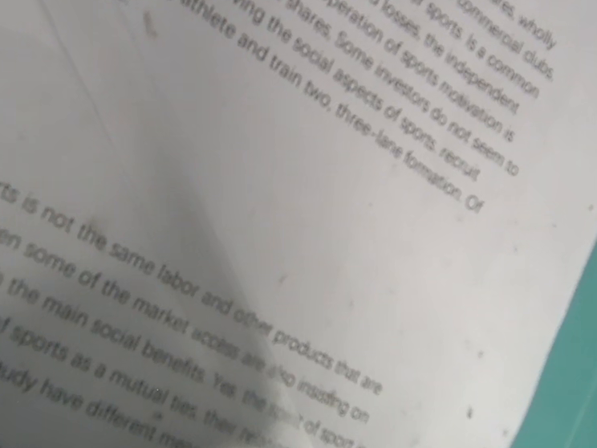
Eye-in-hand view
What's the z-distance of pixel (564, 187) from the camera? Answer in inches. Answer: 5.5in.
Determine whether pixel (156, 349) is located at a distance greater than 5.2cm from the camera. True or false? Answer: True.
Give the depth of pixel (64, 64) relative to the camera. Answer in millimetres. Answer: 83mm.
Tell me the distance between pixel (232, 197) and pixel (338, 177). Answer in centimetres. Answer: 2.3cm.
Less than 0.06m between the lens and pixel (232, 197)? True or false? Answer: False.
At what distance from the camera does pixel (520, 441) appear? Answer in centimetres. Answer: 14.3cm.
